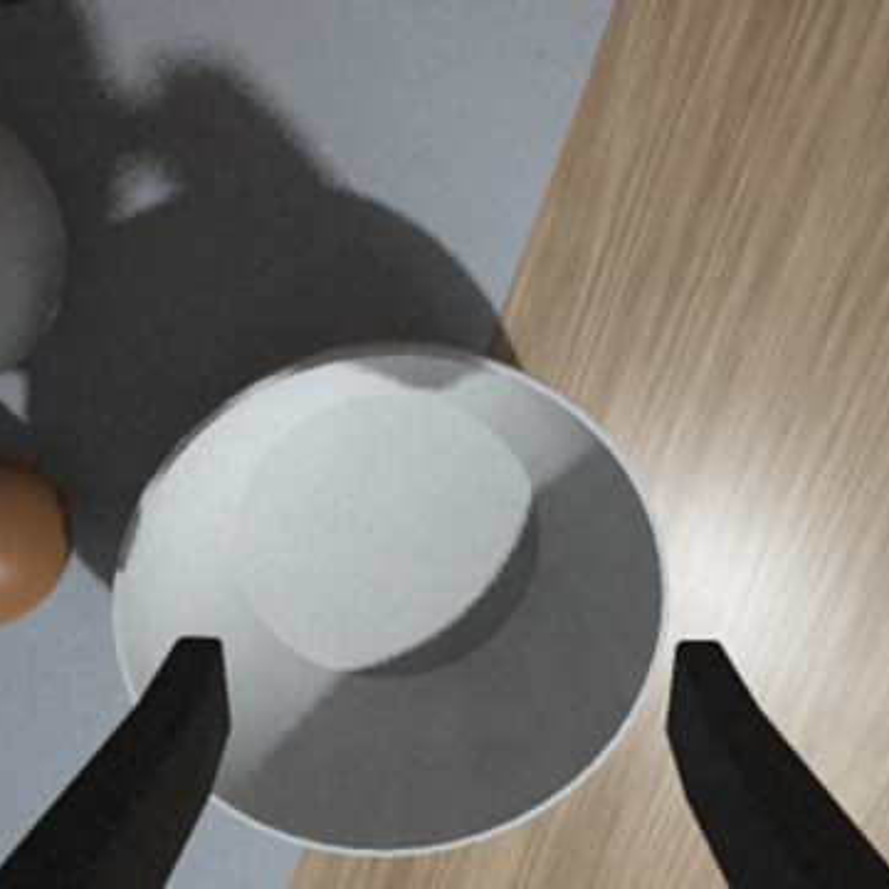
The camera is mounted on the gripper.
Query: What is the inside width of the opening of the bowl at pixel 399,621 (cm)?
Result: 10.7 cm
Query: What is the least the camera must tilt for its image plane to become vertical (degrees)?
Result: 73 deg
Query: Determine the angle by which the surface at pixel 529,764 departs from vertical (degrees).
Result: 12 deg
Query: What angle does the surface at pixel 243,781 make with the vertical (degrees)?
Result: 8 deg
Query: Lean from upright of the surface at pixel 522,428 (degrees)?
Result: 36 deg
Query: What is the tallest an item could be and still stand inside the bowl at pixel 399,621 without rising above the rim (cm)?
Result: 4.2 cm
